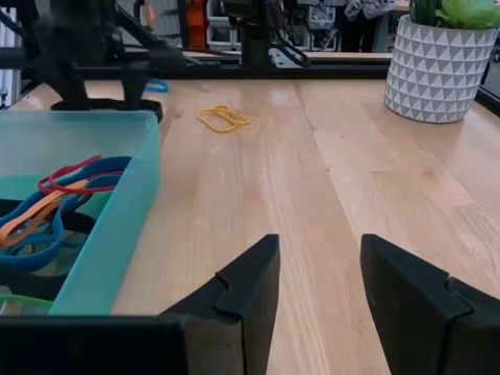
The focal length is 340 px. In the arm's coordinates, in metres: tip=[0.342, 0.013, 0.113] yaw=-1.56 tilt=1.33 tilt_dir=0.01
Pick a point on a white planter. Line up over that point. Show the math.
White planter: at (441, 57)
Where the gripper would land: below the image
Error right in the image ≈ 0.187 m
Error up in the image ≈ 0.374 m
Image right, in the arm's axes = (cos(yaw), sin(yaw)) = (cos(-1.56), sin(-1.56)) = (0.011, -1.000)
Image up, in the arm's axes = (-sin(yaw), cos(yaw)) = (1.000, 0.011)
Move = error right × image right + error up × image up = 0.187 × (0.011, -1.000) + 0.374 × (1.000, 0.011) = (0.376, -0.183) m
Goal = tip + move = (0.342, 0.013) + (0.376, -0.183) = (0.718, -0.170) m
Length of the move = √(0.376² + (-0.183)²) = 0.418 m
Lined up to begin with (within 0.02 m)? 0.418 ≥ 0.02, so no
